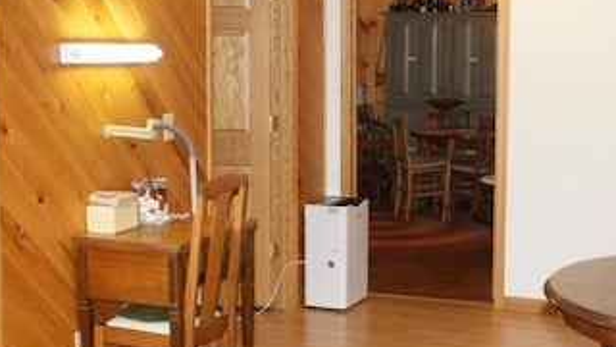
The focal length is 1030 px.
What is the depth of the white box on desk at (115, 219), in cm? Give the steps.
Opposite edges: (85, 219), (138, 219)
Physical size ≈ 21.3 cm
Size in pixels = 138 - 85 = 53 px
Distance from the camera = focal length * physical size / size in pixels = 1030 * 21.3 / 53 = 413.9 cm
